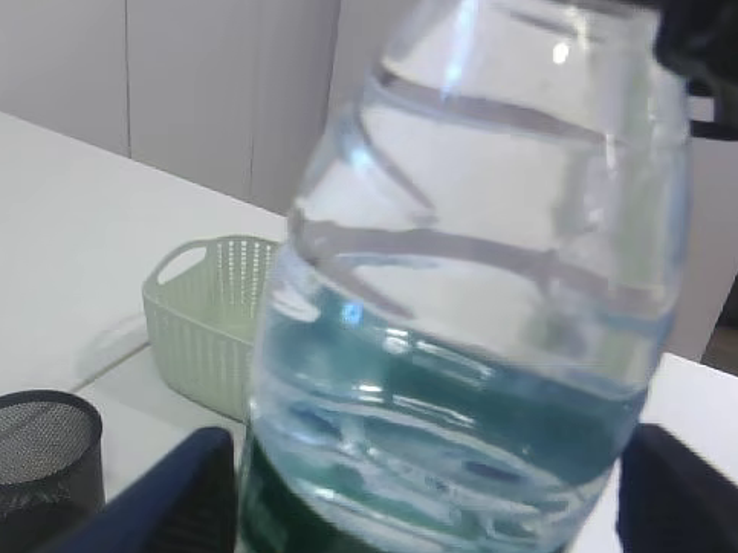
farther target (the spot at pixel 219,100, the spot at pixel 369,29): The spot at pixel 369,29
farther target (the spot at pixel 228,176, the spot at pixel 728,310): The spot at pixel 728,310
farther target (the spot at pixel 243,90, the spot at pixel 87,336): The spot at pixel 243,90
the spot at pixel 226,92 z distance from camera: 1.66 meters
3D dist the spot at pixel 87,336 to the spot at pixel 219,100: 1.04 meters
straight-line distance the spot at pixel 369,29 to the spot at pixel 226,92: 0.47 meters
